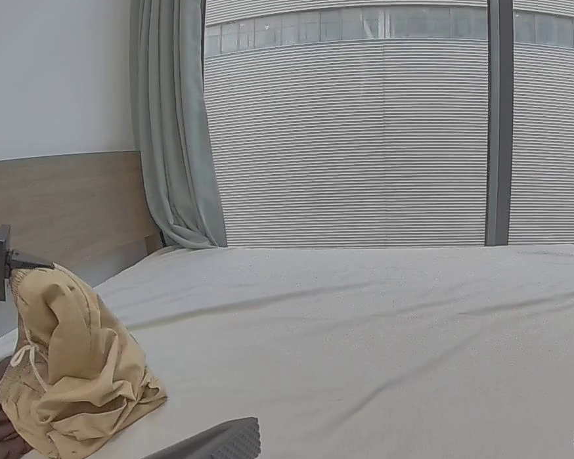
1. Who's closer to the camera, the surface at (415,399) or the surface at (195,99)?
the surface at (415,399)
2. What's the range from the camera to the surface at (119,228) in m?
approximately 1.50 m
3. Estimate depth: the surface at (362,133). Give it in m.
approximately 1.50 m
4. Estimate depth: the surface at (268,195). Give it in m.
approximately 1.67 m
